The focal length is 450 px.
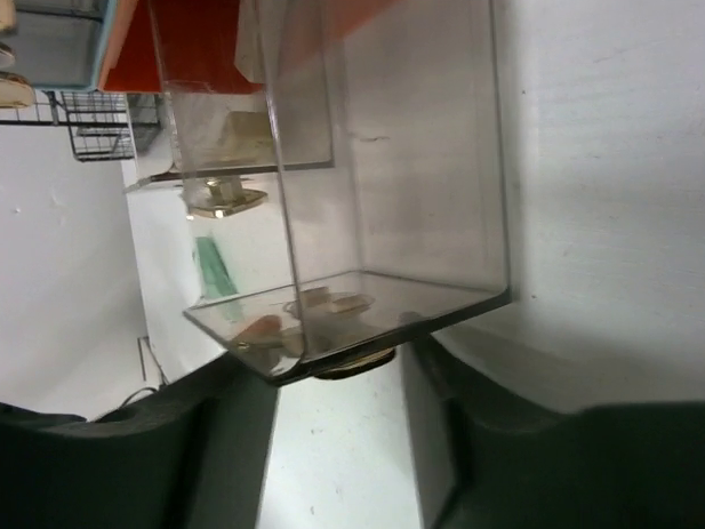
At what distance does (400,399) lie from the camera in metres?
0.174

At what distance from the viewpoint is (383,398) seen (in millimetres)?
185

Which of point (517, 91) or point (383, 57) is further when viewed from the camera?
point (383, 57)

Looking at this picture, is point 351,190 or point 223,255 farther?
point 223,255

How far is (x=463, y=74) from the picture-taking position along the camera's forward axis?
0.407ft

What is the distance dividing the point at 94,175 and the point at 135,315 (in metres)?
0.286

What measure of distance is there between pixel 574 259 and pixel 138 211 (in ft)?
2.155

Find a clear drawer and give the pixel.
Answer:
(378, 163)

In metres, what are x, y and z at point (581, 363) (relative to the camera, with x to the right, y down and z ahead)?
(0.055, 0.024, 0.107)

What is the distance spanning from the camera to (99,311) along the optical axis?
0.886m

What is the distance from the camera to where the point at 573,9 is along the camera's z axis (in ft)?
0.315

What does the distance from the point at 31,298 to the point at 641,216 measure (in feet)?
3.199

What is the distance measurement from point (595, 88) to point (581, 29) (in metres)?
0.013

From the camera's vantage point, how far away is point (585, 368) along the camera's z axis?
10.7 centimetres

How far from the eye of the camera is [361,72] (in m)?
0.162

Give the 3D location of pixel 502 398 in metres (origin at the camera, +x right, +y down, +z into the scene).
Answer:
(0.027, 0.024, 0.080)

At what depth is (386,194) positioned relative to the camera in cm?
16.1

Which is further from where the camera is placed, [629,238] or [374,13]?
[374,13]
